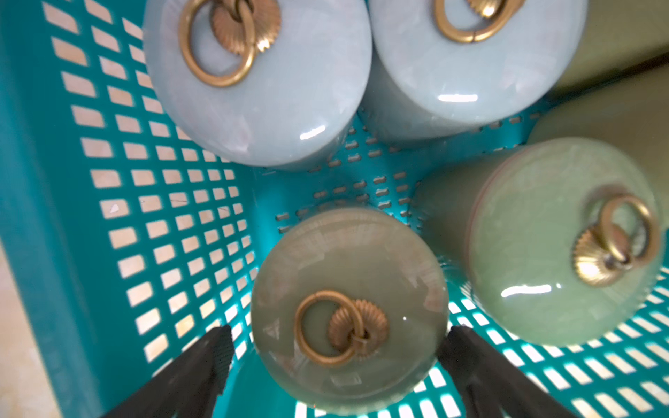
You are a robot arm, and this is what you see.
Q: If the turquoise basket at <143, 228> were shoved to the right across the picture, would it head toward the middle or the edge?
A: The middle
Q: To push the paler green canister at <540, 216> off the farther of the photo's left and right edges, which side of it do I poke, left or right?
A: Right
